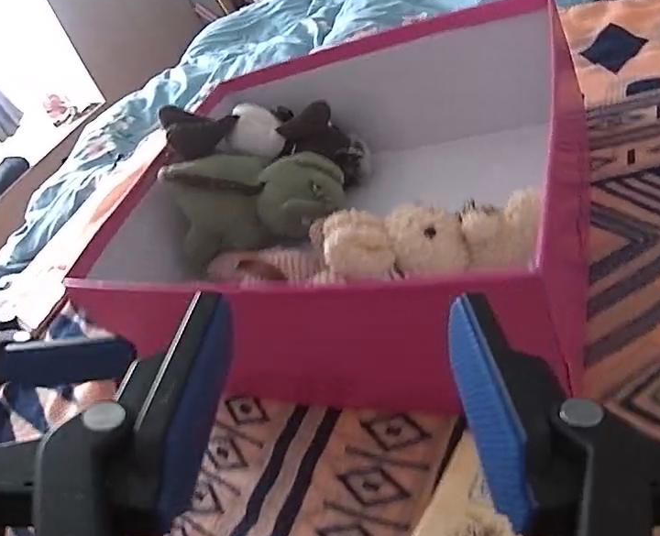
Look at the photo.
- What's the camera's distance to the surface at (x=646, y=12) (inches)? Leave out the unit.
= 17.2
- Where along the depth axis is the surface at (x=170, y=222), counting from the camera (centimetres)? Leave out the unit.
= 42.1
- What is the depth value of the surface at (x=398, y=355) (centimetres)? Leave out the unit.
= 24.8
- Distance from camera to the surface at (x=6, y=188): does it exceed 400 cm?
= No
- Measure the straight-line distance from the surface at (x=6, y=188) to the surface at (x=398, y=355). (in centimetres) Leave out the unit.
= 246.6
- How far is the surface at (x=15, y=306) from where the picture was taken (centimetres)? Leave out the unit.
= 60.0
